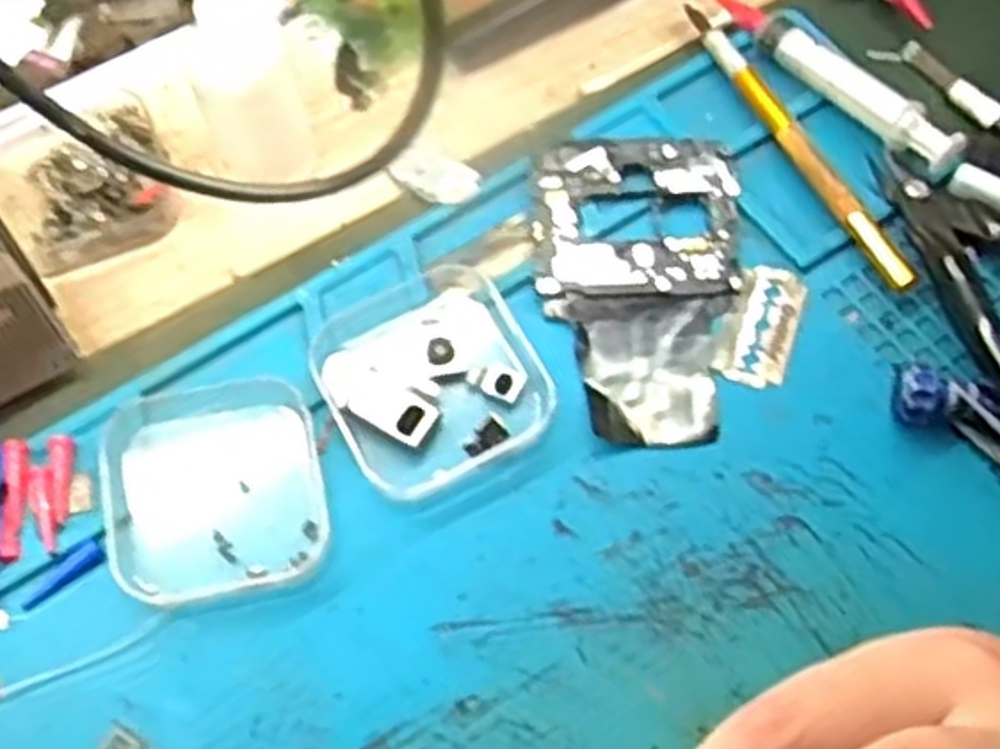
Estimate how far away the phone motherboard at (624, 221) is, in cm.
37.1
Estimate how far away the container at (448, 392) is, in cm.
34.9
